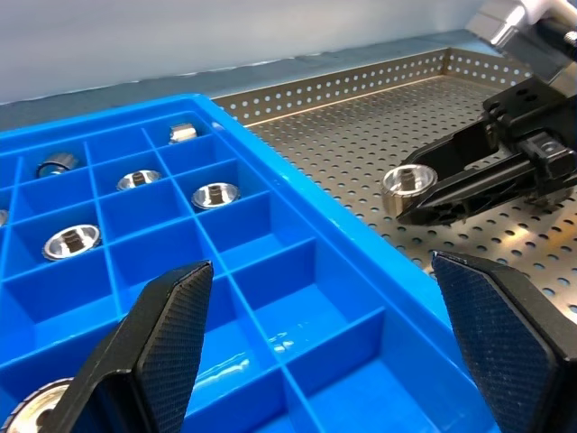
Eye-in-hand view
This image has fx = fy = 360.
Q1. Is it the case that point <125, 413> is closer to the camera than point <387, 264>? Return a boolean.
A1. true

Q2. camera to point <306, 222> longer than camera to point <522, 244>? Return a boolean.
A2. false

Q3. By what amount is point <384, 161> deeper than point <44, 277>, in cm? Digits only.
A3. 18.0

Q4. What's the distance from my viewpoint to point <492, 237>, in cm? Digits only.
A4. 25.1

Q5. Give me the direct distance from point <387, 264> to point <522, 244>. Answer in cm. Digits only.
A5. 15.7

Q6. How far is it from point <125, 413> over to point <384, 161>, in cm? Digits only.
A6. 33.4

